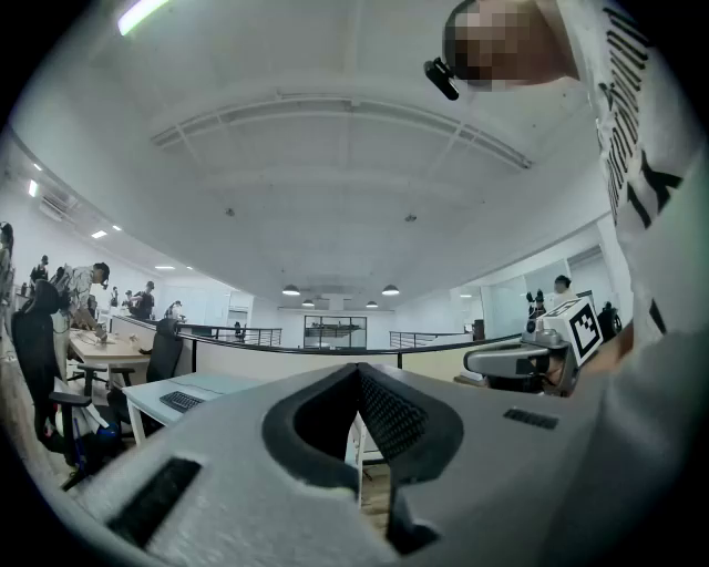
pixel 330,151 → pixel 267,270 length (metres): 4.40
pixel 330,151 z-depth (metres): 2.18
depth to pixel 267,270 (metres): 5.33
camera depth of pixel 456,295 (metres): 4.38
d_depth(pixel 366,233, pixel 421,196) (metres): 1.16
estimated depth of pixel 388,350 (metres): 1.38
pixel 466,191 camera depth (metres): 2.70
